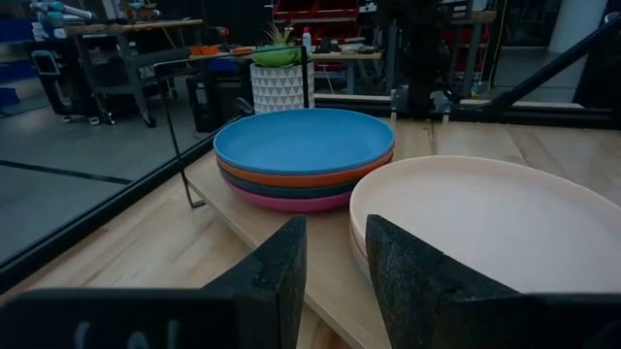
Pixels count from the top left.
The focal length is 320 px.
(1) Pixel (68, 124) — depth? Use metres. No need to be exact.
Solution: 3.35 metres
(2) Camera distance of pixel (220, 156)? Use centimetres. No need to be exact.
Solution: 30 centimetres
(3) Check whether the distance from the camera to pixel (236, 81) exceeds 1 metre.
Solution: Yes
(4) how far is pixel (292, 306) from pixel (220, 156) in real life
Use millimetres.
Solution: 249 millimetres
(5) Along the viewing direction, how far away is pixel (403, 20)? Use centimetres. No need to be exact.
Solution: 51 centimetres
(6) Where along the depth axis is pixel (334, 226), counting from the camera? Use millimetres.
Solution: 296 millimetres
